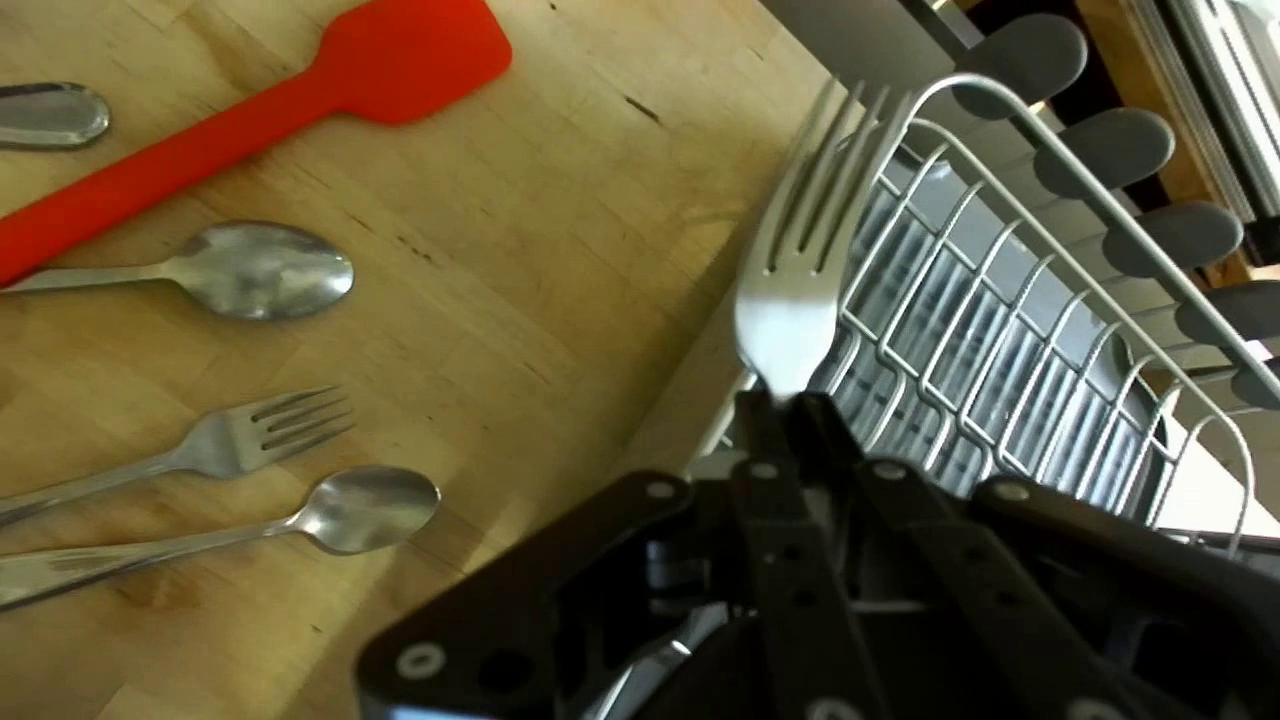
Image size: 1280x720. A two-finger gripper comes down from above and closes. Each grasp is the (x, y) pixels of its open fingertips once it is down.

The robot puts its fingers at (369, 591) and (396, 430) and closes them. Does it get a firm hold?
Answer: Yes

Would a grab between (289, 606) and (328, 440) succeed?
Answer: No

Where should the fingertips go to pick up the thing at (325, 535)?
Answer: [[344, 443], [389, 568]]

